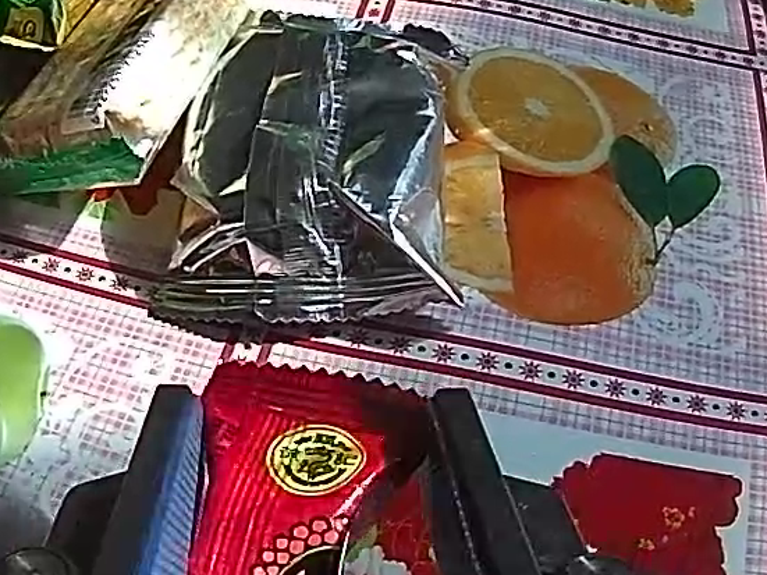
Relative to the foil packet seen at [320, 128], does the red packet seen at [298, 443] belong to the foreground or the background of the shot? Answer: the foreground
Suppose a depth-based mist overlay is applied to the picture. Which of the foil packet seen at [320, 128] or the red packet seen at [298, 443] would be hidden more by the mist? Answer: the foil packet
